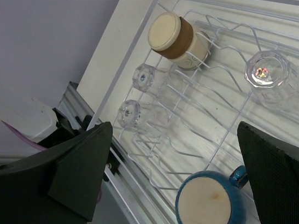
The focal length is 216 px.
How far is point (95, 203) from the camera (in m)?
0.119
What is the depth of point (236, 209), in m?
0.225
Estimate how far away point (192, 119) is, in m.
0.386
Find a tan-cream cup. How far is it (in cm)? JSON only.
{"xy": [174, 38], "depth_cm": 31.5}
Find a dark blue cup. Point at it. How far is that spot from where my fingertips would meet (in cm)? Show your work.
Where the fingertips would meet: at (173, 121), depth ~ 14.9 cm
Dark blue cup: at (206, 202), depth ~ 23.5 cm
Ahead = object depth - fingertip depth = 23.5 - 14.9 = 8.6 cm
Right of the fingertips ~ 3.6 cm
Down from the fingertips ~ 9.9 cm
Total distance = sqrt(ahead**2 + right**2 + down**2) = sqrt(8.6**2 + 3.6**2 + 9.9**2) = 13.6 cm
